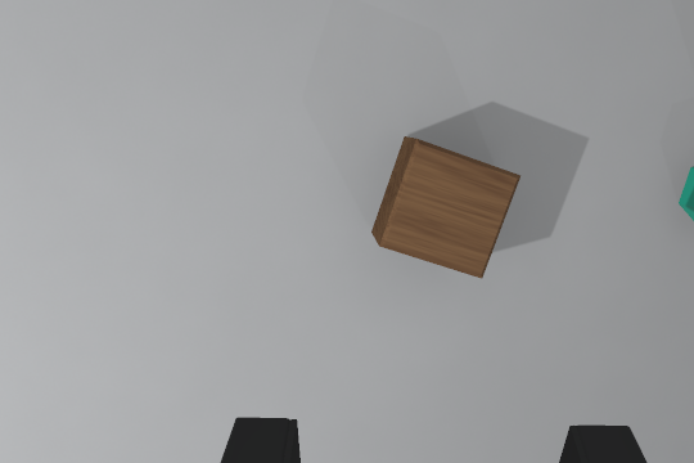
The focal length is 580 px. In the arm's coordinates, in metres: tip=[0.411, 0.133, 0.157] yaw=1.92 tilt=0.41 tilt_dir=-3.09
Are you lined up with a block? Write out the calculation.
Block: pixel (444, 207)
Spot straight below the gripper: (366, 285)
Offset right in the picture ~ 0.022 m
Offset up in the picture ~ 0.034 m
Picture right, in the arm's axes = (cos(yaw), sin(yaw)) = (cos(1.92), sin(1.92)) = (-0.342, 0.940)
Picture up, in the arm's axes = (-sin(yaw), cos(yaw)) = (-0.940, -0.342)
Move = offset right * picture right + offset up * picture up = 0.022 * (-0.342, 0.940) + 0.034 * (-0.940, -0.342) = (-0.039, 0.009) m
Goal = tip + move = (0.411, 0.133) + (-0.039, 0.009) = (0.372, 0.142) m
Length of the move = sqrt((-0.039)**2 + 0.009**2) = 0.040 m
Lined up (within 0.02 m)? 0.040 >= 0.02, so no
